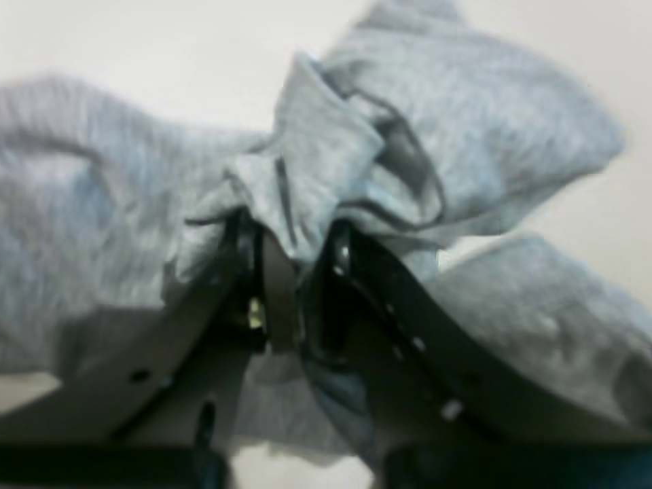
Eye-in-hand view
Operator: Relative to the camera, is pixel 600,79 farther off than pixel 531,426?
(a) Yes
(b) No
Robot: (a) Yes
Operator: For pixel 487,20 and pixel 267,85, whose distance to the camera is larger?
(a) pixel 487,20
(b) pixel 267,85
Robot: (a) pixel 487,20
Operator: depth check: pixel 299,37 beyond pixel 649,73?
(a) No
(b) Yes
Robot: (a) No
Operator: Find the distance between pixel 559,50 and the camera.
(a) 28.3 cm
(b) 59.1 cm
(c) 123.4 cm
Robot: (a) 28.3 cm
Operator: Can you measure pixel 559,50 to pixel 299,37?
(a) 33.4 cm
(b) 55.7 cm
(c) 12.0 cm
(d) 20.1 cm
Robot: (d) 20.1 cm
